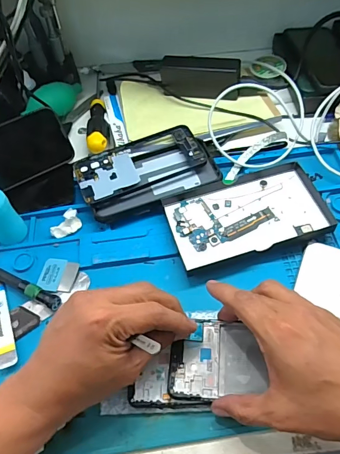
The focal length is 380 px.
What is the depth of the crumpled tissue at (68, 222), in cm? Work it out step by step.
Edges: (77, 210), (51, 236)
True span: about 4.4 cm
Span in pixels = sqrt((77 - 51)^2 + (236 - 210)^2) = 37 px
Distance from the camera = focal length * true span / span in pixels = 380 * 4.4 / 37 = 45.2 cm
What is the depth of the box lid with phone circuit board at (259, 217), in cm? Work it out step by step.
Edges: (172, 235), (320, 196)
True span: about 18.1 cm
Span in pixels = sqrt((320 - 172)^2 + (235 - 196)^2) = 153 px
Distance from the camera = focal length * true span / span in pixels = 380 * 18.1 / 153 = 45.0 cm
